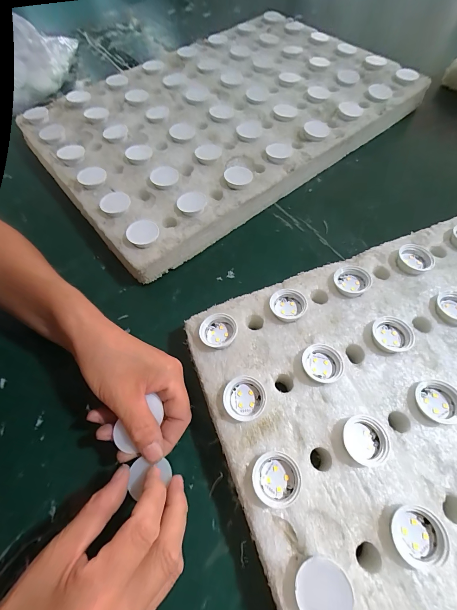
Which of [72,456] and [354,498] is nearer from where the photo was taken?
[354,498]

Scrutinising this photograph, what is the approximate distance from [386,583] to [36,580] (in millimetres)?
211

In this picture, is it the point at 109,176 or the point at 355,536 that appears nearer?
the point at 355,536

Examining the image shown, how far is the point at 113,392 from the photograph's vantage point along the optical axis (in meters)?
0.212

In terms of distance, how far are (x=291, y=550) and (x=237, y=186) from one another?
1.153ft

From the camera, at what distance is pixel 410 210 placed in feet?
1.292

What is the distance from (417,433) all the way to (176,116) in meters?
0.496

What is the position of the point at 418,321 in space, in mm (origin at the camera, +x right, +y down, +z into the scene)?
(177, 16, 267)

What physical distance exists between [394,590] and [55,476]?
26.5 cm

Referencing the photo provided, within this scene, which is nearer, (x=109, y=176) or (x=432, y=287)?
(x=432, y=287)

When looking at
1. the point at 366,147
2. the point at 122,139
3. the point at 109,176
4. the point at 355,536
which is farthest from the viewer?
the point at 366,147

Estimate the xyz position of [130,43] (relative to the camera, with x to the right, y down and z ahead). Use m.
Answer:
(-0.222, -0.591, 0.650)

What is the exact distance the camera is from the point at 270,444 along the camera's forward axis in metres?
0.222

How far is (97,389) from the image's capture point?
0.711 ft

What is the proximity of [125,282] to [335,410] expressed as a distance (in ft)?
0.853

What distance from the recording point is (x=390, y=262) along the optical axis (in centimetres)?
30.3

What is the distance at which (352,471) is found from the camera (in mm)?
212

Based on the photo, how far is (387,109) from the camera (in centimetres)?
45.1

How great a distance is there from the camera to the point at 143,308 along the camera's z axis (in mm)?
326

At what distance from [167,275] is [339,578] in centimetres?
29.6

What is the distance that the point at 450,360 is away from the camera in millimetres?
248

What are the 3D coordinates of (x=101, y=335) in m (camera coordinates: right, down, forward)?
(-0.100, 0.024, 0.226)

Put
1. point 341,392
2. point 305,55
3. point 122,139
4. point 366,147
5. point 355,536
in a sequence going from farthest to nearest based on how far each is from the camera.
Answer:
point 305,55 → point 366,147 → point 122,139 → point 341,392 → point 355,536
